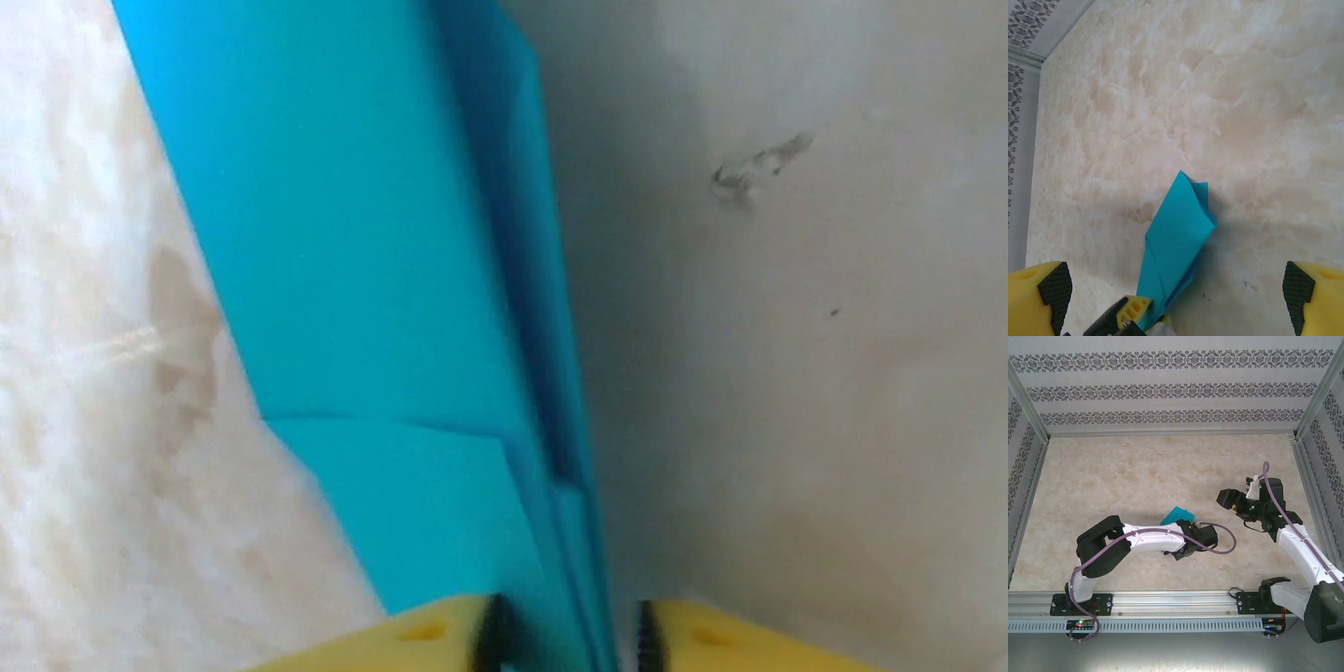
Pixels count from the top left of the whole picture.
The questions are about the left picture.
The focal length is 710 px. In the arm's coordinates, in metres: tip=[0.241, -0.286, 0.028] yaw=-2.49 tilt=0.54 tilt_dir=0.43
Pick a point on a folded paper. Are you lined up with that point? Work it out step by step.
Folded paper: at (362, 259)
Going straight down, the gripper lands at: (571, 631)
Error right in the image ≈ -0.044 m
Error up in the image ≈ 0.043 m
Image right, in the arm's axes = (cos(yaw), sin(yaw)) = (cos(-2.49), sin(-2.49)) = (-0.795, -0.606)
Image up, in the arm's axes = (-sin(yaw), cos(yaw)) = (0.606, -0.795)
Move = error right × image right + error up × image up = -0.044 × (-0.795, -0.606) + 0.043 × (0.606, -0.795) = (0.061, -0.008) m
New position = tip + move = (0.241, -0.286) + (0.061, -0.008) = (0.302, -0.294) m
Distance to move = √(0.061² + (-0.008)²) = 0.062 m
Lined up (within 0.02 m)? 0.062 ≥ 0.02, so no
